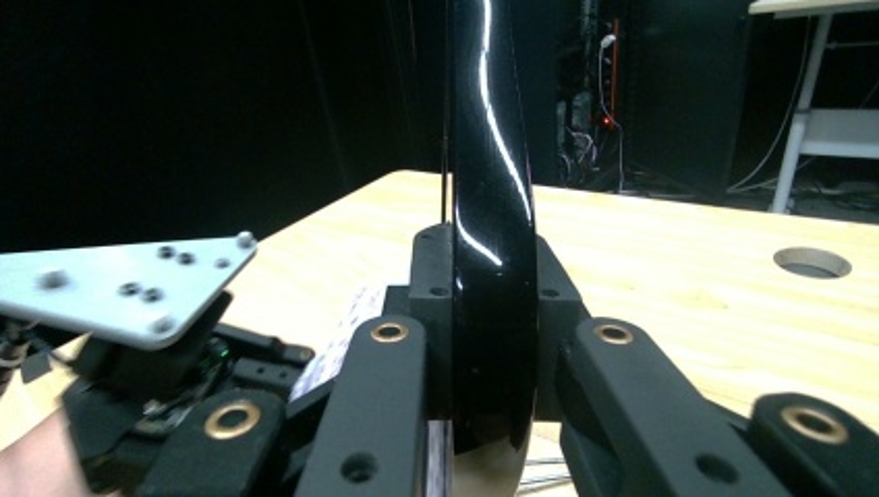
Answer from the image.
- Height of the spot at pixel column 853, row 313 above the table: 0.0 in
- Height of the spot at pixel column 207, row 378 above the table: 4.5 in
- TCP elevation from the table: 6.7 in
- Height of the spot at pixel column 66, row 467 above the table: 4.2 in
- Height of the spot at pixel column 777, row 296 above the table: 0.0 in
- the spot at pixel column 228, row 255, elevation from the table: 6.4 in
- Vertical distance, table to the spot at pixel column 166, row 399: 4.8 in
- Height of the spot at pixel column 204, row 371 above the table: 4.6 in
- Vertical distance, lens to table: 9.1 in
